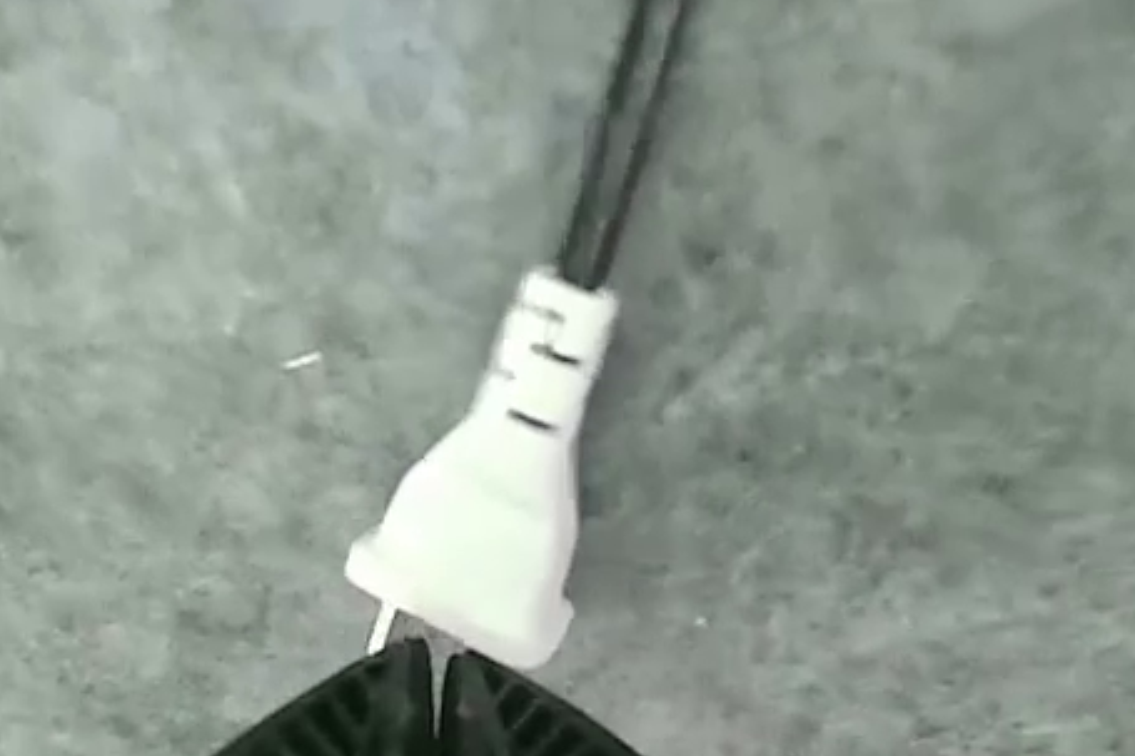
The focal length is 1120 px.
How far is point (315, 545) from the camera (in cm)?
13.1
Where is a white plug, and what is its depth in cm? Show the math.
Pixel: (472, 542)
Edge pixels: (448, 633), (537, 269)
Apparent span = √((537 - 448)² + (633 - 269)²) = 375 px
Real span ≈ 4.0 cm
Distance from the camera = focal length × real span / apparent span = 1120 × 4.0 / 375 = 11.9 cm
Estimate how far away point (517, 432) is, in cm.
11.7
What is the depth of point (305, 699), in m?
0.114
